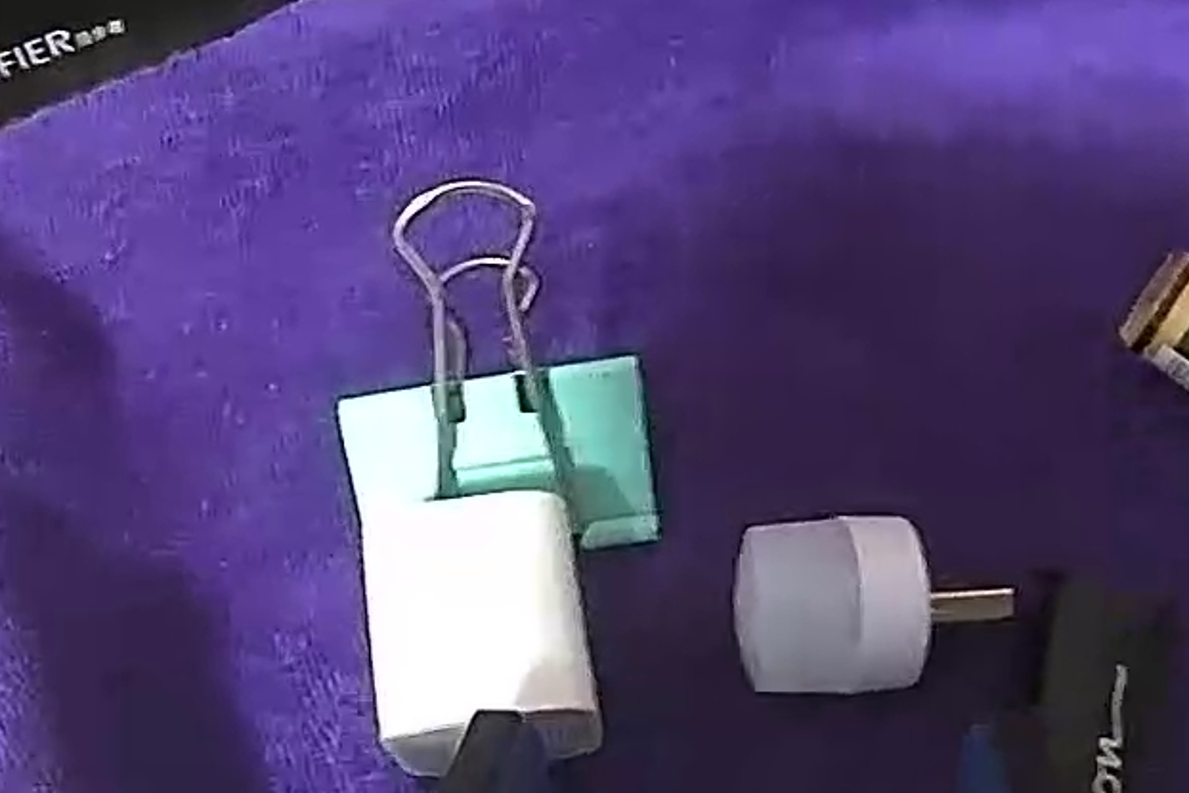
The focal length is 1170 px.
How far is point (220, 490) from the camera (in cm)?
16.1
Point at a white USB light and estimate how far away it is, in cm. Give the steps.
Position in the image: (830, 629)
Edge pixels: (735, 604), (1016, 604)
Apparent size = 1016 - 735 = 281 px
Real size ≈ 3.7 cm
Depth = focal length · real size / apparent size = 1170 · 3.7 / 281 = 15.4 cm
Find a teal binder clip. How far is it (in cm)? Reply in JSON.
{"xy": [562, 438], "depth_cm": 15.6}
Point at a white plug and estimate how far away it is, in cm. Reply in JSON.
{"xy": [486, 620], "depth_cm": 13.2}
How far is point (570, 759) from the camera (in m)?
0.150
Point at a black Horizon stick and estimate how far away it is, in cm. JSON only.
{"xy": [1107, 744], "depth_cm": 14.7}
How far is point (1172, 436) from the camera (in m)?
0.184
